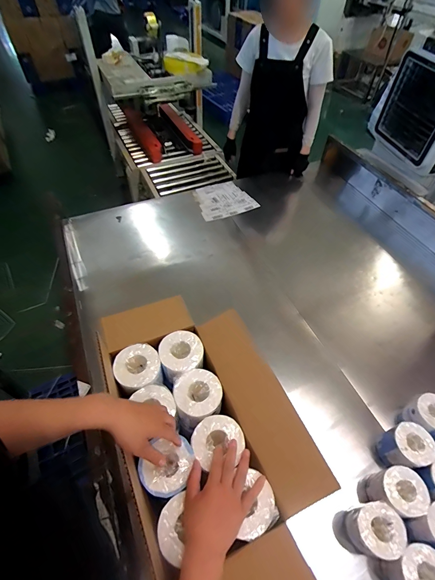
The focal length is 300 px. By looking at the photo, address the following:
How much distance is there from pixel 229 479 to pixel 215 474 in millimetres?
25

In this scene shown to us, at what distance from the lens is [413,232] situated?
57.87 inches

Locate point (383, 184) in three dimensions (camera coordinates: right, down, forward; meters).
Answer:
(0.847, -0.537, 1.545)

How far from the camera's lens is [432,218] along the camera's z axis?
1365mm

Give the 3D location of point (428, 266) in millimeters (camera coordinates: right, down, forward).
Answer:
(970, -109, 1394)

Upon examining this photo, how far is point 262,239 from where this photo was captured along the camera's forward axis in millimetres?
1987

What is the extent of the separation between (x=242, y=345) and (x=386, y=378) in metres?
0.639

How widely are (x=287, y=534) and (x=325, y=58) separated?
1.775m

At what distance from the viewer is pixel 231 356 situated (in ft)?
2.347

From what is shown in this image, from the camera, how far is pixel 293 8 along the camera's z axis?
138.6cm

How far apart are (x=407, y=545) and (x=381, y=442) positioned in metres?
0.234

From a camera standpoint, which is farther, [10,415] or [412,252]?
[412,252]

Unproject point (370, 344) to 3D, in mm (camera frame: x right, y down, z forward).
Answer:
(569, 202, 1128)

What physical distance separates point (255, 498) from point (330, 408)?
0.546 meters

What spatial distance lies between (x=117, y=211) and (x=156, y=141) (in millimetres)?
1077

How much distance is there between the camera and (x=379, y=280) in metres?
1.338

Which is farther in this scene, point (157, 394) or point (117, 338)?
point (117, 338)

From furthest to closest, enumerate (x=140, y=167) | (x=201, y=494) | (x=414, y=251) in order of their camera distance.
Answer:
1. (x=140, y=167)
2. (x=414, y=251)
3. (x=201, y=494)

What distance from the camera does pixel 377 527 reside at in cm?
65.9

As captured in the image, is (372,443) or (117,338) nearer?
(117,338)

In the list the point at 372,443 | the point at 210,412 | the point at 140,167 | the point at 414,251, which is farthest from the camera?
the point at 140,167

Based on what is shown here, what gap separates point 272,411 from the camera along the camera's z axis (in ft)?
2.297

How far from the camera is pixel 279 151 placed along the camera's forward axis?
1.705m
